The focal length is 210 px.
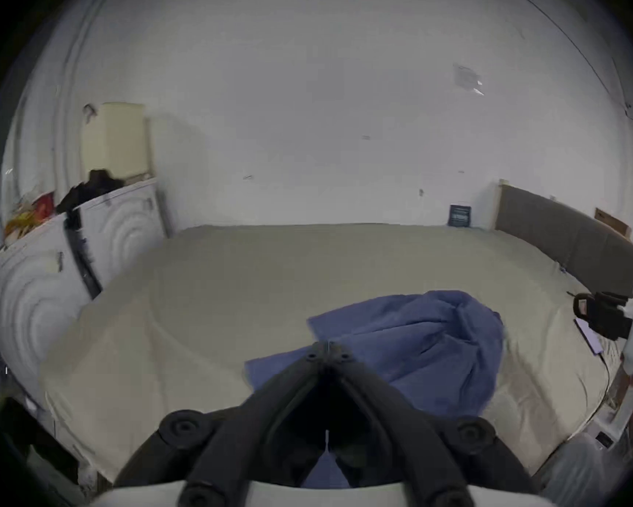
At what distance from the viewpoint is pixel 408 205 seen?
1.107 m

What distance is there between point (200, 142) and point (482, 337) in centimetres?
145.4

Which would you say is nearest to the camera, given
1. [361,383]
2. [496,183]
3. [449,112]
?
[361,383]

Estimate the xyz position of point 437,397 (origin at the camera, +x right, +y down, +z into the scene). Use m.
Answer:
(0.184, 0.225, 0.234)

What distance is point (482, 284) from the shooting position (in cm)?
51.6

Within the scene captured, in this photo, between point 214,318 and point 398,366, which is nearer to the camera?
point 398,366

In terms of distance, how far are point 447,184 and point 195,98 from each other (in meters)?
1.590

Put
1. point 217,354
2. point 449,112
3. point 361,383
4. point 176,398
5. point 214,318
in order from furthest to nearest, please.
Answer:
point 449,112
point 214,318
point 217,354
point 176,398
point 361,383

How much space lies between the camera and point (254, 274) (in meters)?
0.621

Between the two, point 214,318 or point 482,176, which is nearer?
point 214,318

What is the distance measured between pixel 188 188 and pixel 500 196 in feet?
6.510

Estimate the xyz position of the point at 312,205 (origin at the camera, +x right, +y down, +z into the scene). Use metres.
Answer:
(-0.025, -0.268, 1.132)

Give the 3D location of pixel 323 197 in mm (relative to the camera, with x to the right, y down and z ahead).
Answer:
(37, -307, 1110)

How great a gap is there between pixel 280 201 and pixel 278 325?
2.752 ft

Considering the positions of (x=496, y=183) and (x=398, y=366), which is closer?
(x=398, y=366)

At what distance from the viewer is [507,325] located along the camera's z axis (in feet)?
1.160

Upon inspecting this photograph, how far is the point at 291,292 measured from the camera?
1.767ft

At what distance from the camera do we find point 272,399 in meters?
0.062

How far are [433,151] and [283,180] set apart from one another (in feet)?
2.833

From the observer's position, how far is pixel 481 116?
0.826 meters

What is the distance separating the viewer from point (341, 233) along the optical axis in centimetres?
94.3

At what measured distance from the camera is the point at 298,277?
0.604m

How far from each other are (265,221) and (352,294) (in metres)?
0.813
